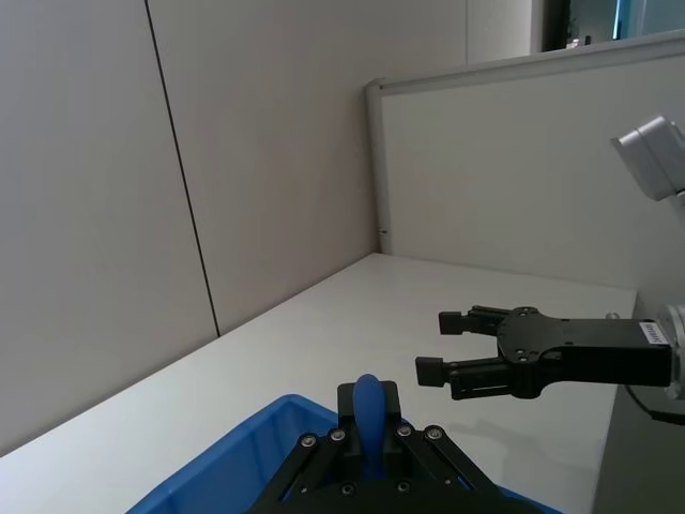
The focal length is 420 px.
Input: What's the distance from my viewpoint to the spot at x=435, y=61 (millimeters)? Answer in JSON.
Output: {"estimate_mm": 1011}
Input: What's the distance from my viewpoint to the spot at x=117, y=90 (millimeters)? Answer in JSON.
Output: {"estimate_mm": 478}
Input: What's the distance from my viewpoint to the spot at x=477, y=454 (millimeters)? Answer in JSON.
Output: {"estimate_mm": 377}
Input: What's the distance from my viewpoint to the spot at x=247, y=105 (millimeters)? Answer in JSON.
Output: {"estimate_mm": 620}
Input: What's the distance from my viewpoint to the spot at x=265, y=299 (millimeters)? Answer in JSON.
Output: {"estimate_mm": 707}
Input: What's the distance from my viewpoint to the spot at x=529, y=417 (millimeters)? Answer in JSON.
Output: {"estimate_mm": 416}
